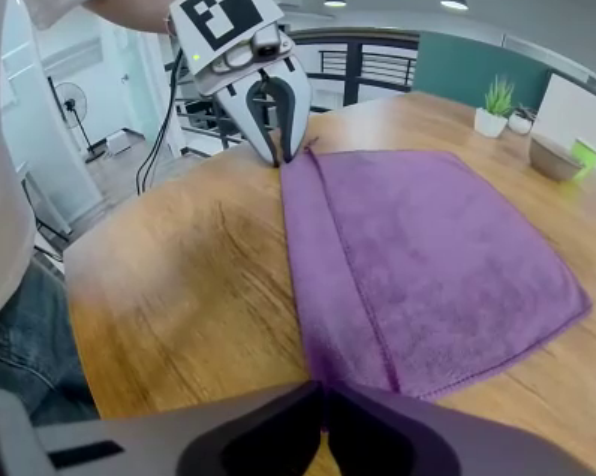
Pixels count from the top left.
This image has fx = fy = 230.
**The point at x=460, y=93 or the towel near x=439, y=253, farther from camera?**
point at x=460, y=93

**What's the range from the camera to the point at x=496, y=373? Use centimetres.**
8.5

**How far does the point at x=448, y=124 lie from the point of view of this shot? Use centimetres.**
40.0

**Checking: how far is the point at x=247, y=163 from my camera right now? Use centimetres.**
29.2

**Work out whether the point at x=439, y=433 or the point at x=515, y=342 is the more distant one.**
point at x=515, y=342

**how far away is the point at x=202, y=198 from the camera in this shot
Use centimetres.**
24.4

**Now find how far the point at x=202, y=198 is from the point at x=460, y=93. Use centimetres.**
87.7

